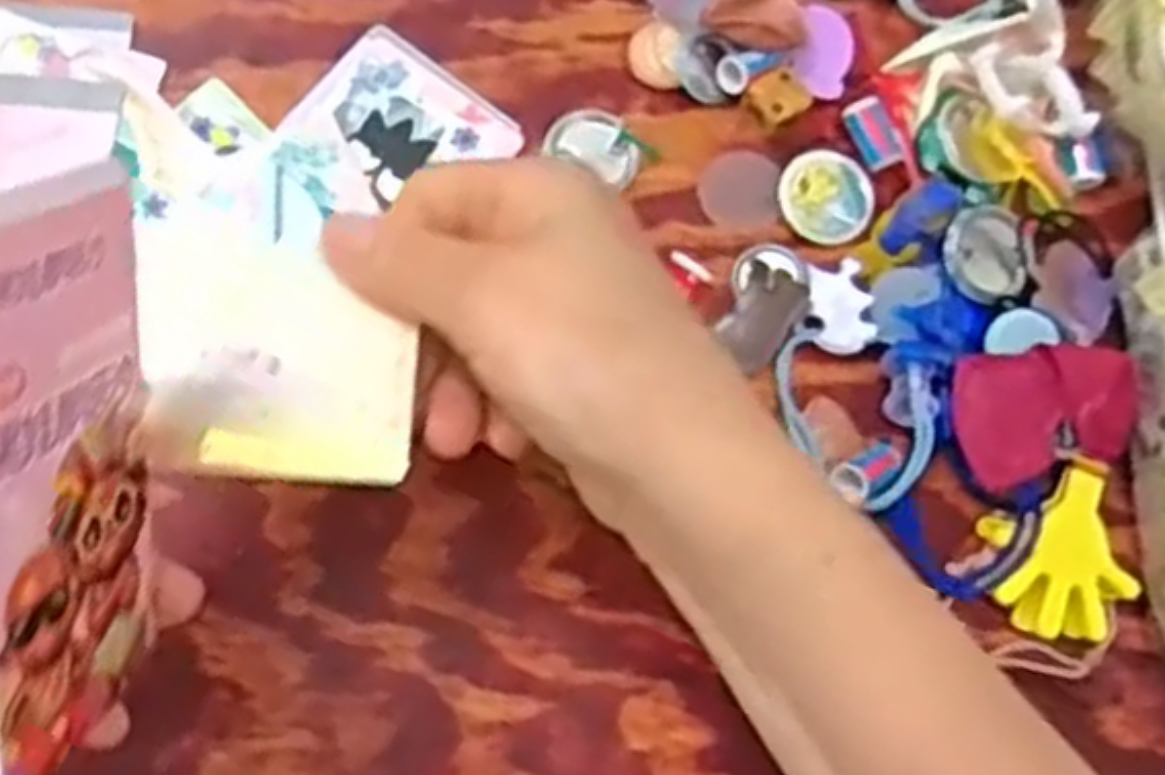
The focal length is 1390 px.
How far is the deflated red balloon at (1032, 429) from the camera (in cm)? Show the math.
Endpoints: (948, 411), (1136, 411)
Real span ≈ 5.7 cm
Apparent span = 1136 − 948 = 188 px
Distance = focal length × real span ÷ apparent span = 1390 × 5.7 ÷ 188 = 42.1 cm
